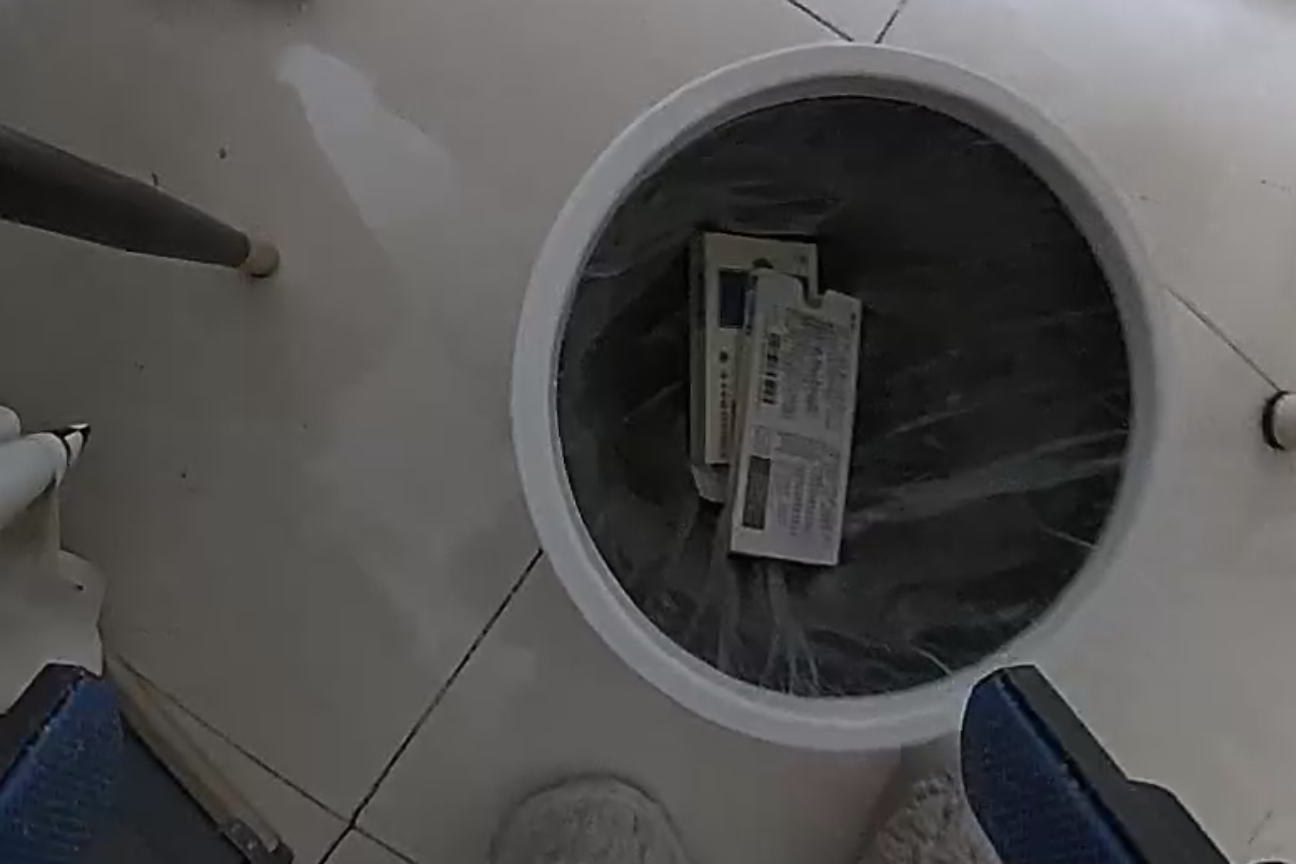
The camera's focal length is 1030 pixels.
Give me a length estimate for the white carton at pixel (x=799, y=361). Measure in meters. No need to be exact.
0.14 metres

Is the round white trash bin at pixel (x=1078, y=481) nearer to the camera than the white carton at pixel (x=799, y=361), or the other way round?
the round white trash bin

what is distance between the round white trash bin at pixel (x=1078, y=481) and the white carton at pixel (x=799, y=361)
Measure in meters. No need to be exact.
0.18 metres

